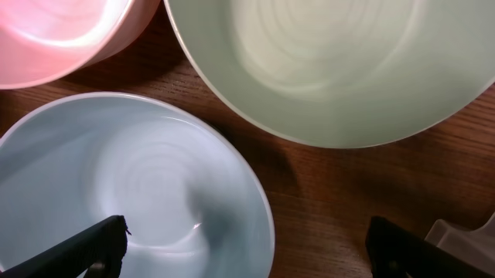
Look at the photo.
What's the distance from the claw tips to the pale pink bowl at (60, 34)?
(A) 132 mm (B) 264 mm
(A)
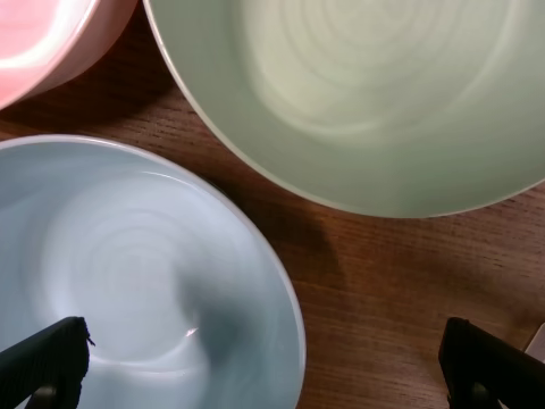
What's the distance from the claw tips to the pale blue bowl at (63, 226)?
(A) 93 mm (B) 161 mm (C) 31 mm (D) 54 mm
(A)
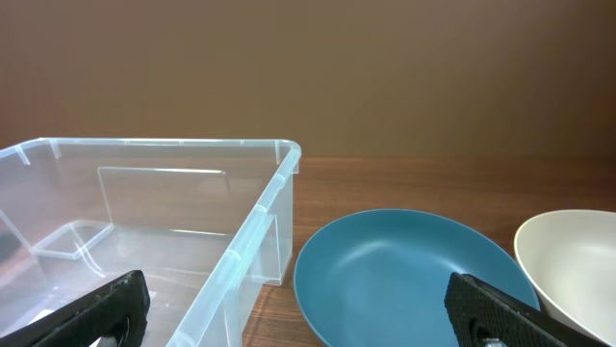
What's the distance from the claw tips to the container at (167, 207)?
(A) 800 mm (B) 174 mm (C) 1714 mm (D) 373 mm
(D)
